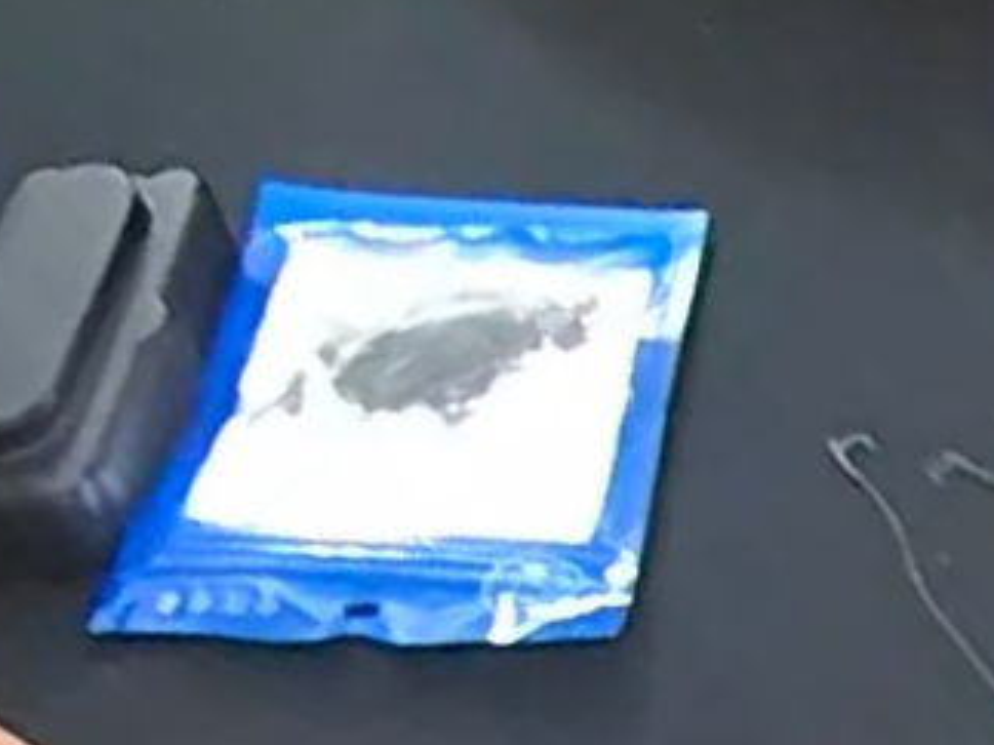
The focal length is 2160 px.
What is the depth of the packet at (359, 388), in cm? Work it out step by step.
Edges: (89, 627), (706, 217)
True size ≈ 15.2 cm
Size in pixels = √((706 − 89)² + (627 − 217)²) = 741 px
Depth = focal length × true size / size in pixels = 2160 × 15.2 / 741 = 44.3 cm
